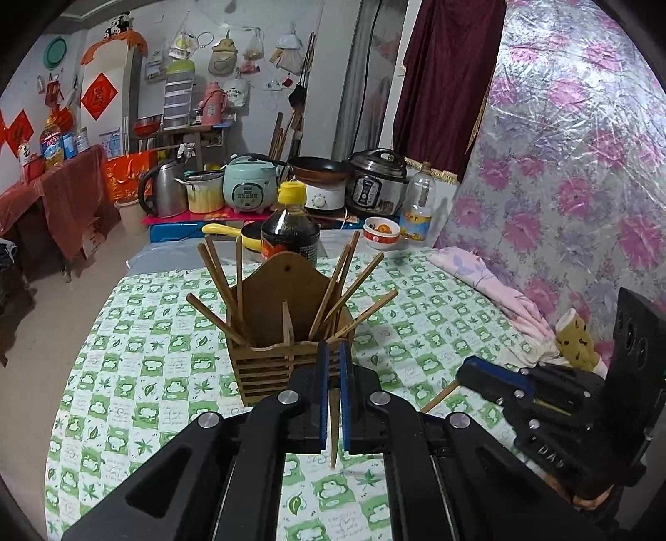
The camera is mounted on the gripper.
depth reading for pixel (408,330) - 49 centimeters
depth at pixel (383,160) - 97 centimeters
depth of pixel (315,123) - 195 centimeters
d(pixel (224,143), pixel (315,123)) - 81 centimeters
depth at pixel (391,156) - 100 centimeters
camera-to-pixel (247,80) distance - 164 centimeters
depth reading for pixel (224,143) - 177 centimeters
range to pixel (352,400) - 8 centimeters
